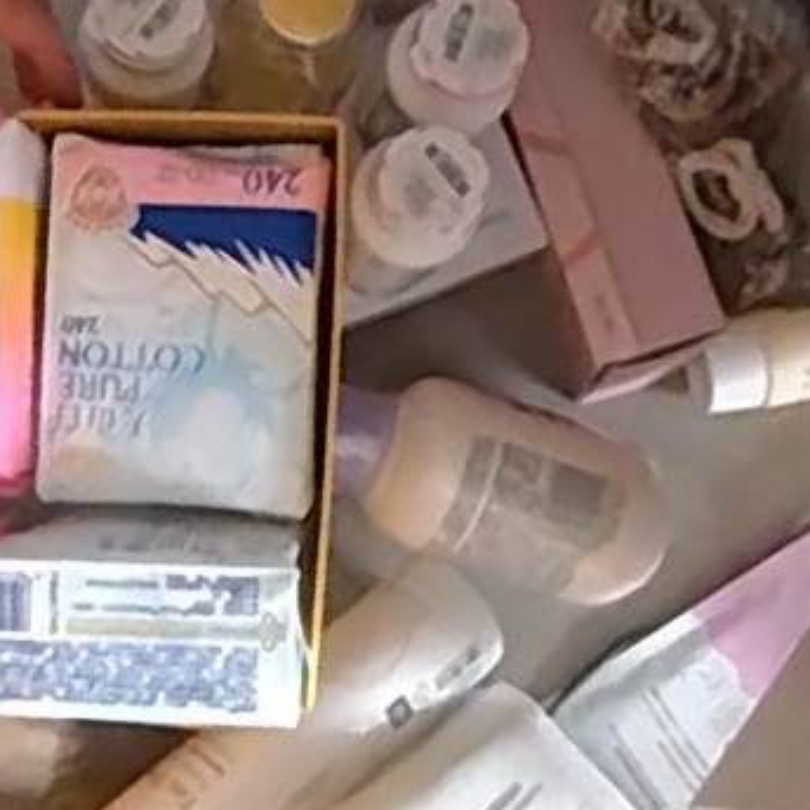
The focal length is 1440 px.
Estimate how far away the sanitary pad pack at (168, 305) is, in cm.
50.9
